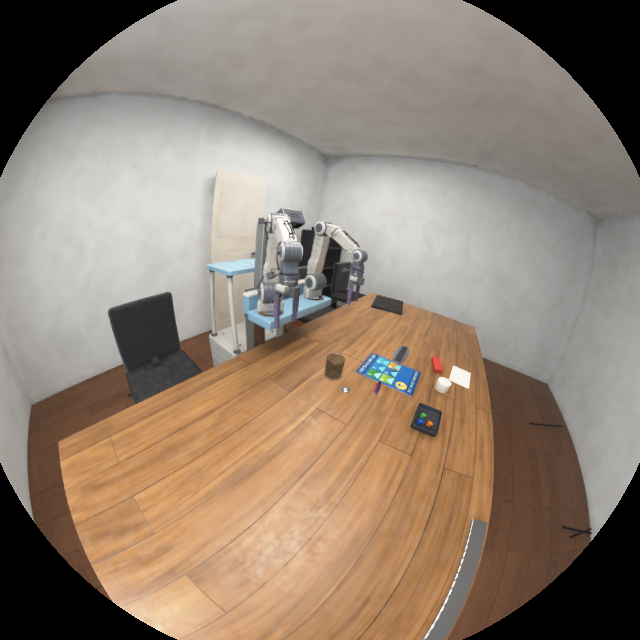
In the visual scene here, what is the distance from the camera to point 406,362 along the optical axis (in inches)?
46.56

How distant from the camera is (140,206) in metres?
1.355

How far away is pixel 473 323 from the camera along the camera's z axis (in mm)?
2799

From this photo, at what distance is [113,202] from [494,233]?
4.741m

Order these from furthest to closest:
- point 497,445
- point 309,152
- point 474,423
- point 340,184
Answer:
point 340,184 > point 309,152 > point 497,445 > point 474,423

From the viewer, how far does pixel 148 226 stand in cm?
152.4

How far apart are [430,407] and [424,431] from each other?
0.148 meters

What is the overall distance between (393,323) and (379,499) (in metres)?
1.437

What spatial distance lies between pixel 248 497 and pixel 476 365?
1543 millimetres

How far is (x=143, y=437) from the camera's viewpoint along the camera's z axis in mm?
482

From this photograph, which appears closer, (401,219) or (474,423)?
(474,423)

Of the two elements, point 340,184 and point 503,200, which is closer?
point 503,200

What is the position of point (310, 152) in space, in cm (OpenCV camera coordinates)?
(-16.9, -298.8, 293.8)

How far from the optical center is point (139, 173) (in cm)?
117.2

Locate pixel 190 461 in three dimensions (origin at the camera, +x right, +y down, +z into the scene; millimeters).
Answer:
(-413, 451, 476)

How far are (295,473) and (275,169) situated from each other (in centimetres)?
346.0

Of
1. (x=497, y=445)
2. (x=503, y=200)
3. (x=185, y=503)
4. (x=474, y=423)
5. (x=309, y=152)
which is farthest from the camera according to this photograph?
(x=309, y=152)

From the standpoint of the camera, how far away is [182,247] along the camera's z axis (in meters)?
1.963

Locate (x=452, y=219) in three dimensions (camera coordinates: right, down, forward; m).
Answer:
(2.043, -1.550, 2.553)

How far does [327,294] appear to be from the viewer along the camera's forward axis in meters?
3.842

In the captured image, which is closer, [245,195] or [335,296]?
[245,195]

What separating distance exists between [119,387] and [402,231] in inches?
170.71

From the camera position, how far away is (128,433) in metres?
0.466
